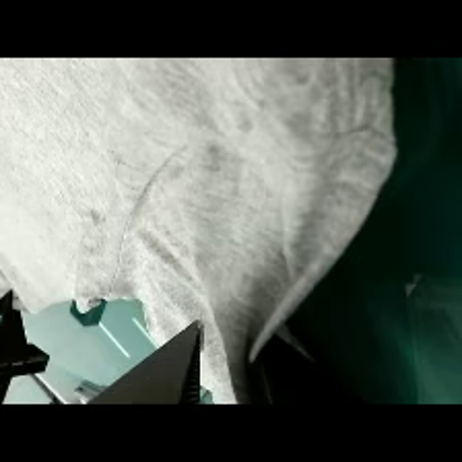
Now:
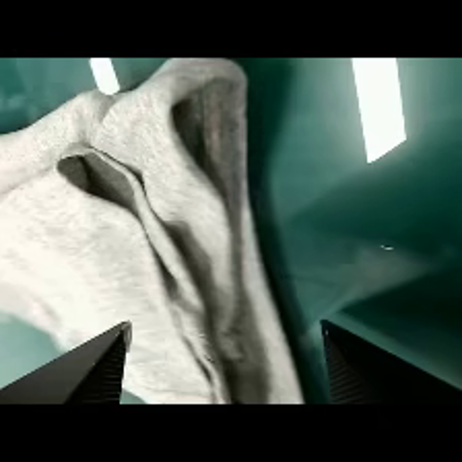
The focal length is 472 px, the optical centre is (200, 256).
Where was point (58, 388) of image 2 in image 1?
on the gripper
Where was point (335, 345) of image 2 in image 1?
on the gripper
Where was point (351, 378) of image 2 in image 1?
on the gripper
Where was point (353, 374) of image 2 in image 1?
on the gripper
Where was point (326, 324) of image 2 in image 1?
on the gripper
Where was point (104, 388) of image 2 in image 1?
on the gripper
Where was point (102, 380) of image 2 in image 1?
on the gripper
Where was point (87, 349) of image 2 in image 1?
on the gripper
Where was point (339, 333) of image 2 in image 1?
on the gripper
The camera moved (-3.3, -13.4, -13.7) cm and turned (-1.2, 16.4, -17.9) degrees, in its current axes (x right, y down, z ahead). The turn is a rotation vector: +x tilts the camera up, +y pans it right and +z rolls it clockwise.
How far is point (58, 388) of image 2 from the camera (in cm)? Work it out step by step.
In image 1: it moves with the camera, so can't triangulate
Depth: about 13.6 cm
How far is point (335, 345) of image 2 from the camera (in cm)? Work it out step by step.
In image 1: it moves with the camera, so can't triangulate
Depth: about 17.7 cm
